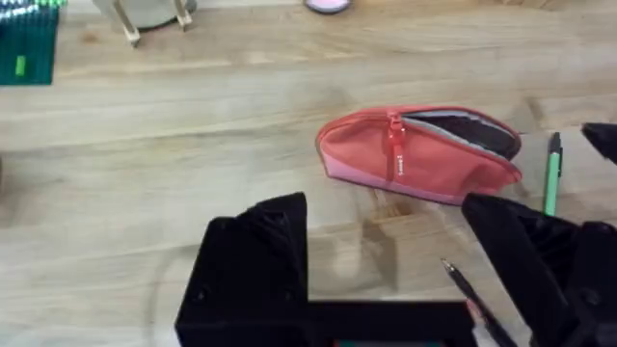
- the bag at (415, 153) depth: 38.2 cm
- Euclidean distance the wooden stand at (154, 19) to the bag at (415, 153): 36.9 cm
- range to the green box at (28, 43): 44.0 cm
